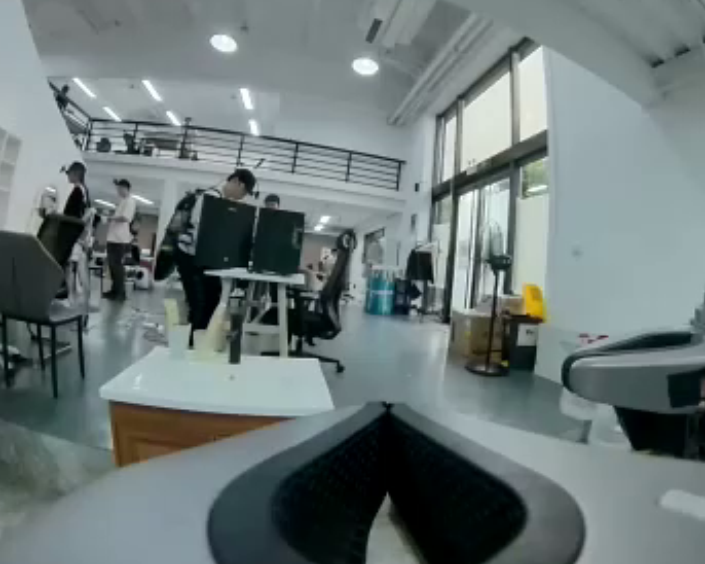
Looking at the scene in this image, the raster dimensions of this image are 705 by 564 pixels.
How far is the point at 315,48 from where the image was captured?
5.464m

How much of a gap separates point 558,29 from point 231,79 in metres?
6.573

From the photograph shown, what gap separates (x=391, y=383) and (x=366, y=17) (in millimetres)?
5677

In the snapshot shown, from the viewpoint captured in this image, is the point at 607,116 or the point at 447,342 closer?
the point at 607,116

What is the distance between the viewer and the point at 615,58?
1367 millimetres

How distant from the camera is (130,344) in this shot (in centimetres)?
239.5

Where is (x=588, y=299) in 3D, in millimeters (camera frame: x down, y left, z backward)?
(182, -2031, -2264)

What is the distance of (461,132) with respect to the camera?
5131 millimetres

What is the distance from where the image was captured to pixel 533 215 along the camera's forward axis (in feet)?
11.222

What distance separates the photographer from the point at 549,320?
105.18 inches

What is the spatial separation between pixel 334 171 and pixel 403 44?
2929 mm

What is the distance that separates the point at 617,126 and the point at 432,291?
13.547 ft

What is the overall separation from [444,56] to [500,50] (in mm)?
944

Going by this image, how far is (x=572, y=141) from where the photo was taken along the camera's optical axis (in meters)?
2.426

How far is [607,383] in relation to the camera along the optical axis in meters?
0.139

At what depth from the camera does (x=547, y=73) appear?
2650 mm

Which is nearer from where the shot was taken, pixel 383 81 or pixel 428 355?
pixel 428 355

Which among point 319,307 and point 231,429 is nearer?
point 231,429

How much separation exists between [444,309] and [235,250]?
4044mm

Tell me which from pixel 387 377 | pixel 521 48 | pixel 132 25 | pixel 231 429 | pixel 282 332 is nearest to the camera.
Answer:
pixel 231 429

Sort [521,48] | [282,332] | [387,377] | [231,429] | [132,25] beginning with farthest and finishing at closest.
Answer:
[132,25]
[521,48]
[387,377]
[282,332]
[231,429]

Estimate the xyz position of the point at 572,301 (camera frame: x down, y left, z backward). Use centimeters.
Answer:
(20.5, -198.4, -243.5)

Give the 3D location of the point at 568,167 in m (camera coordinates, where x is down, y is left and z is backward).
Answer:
(-1.095, -2.088, -2.490)
